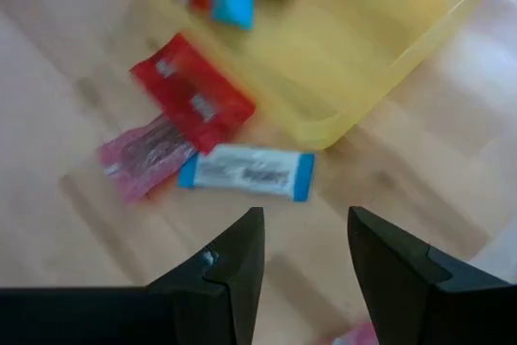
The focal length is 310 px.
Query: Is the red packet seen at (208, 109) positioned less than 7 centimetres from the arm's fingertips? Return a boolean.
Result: False
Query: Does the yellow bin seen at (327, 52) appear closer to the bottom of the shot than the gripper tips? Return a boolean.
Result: False.
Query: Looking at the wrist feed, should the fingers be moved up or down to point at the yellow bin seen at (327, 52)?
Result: Up.
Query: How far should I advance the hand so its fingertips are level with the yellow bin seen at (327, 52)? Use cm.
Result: About 16.7 centimetres.
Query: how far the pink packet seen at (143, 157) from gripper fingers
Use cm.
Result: About 16.4 centimetres.
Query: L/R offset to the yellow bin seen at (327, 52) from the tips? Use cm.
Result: Right 2.2 centimetres.
